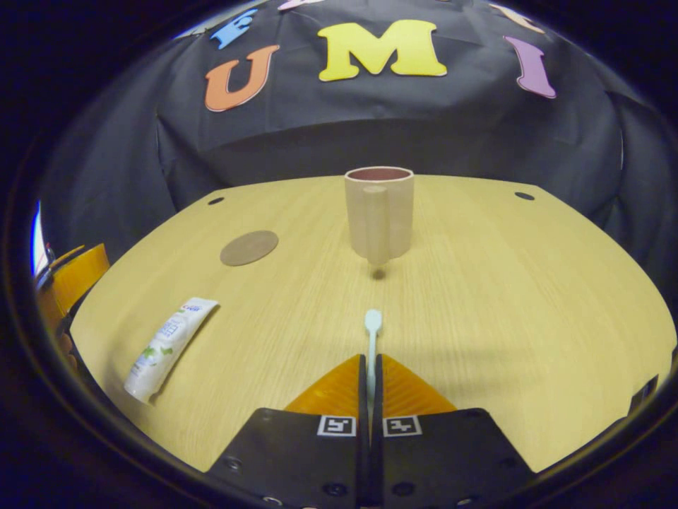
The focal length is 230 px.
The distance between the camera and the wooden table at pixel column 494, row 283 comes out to 18.9 cm.
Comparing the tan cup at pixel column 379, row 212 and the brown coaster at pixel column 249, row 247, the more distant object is the brown coaster.
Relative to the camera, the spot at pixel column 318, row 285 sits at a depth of 22.3 cm.
